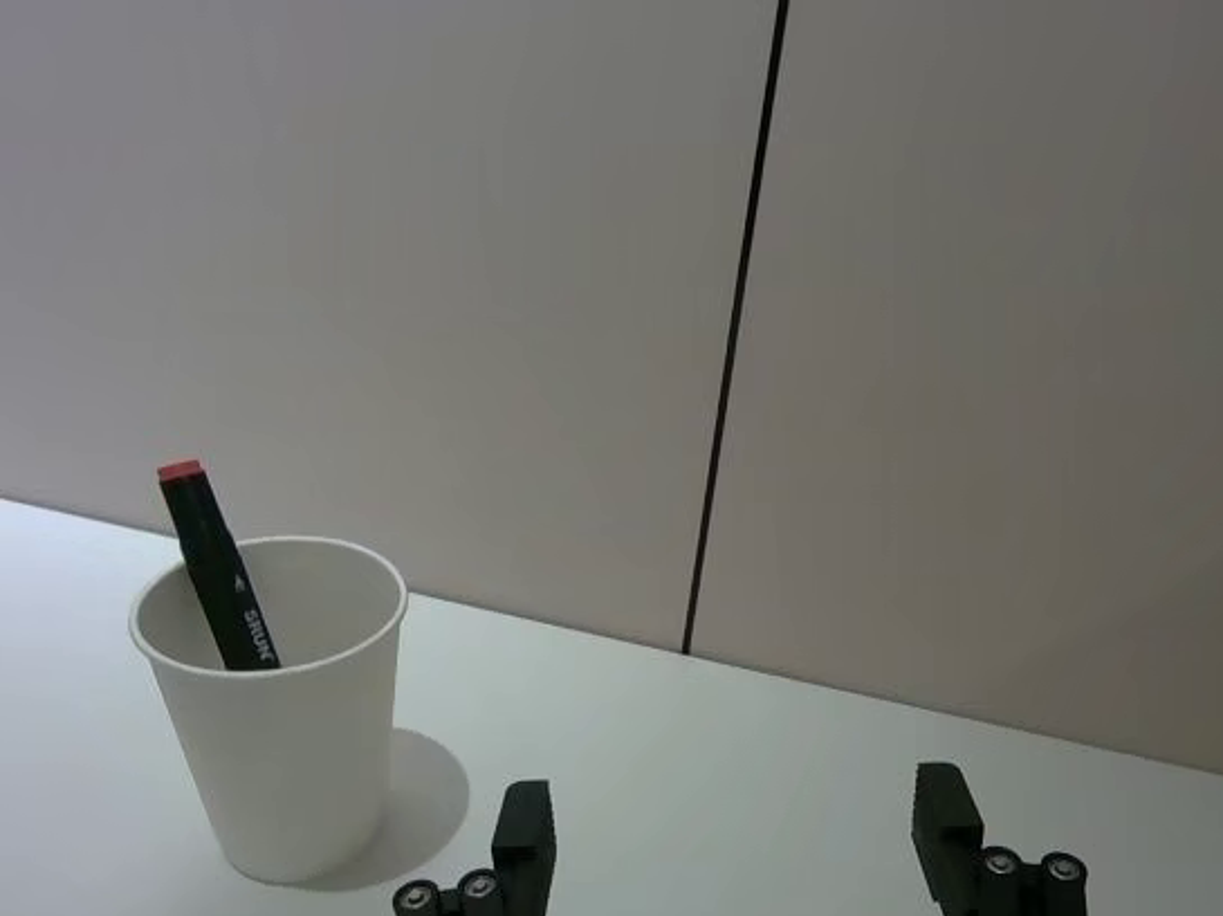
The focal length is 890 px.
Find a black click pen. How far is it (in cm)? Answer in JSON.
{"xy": [207, 544], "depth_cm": 31.6}
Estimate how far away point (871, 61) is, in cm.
35.5
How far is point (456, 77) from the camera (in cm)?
38.7
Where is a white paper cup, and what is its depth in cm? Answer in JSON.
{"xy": [286, 746], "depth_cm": 29.5}
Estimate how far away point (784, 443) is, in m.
0.435
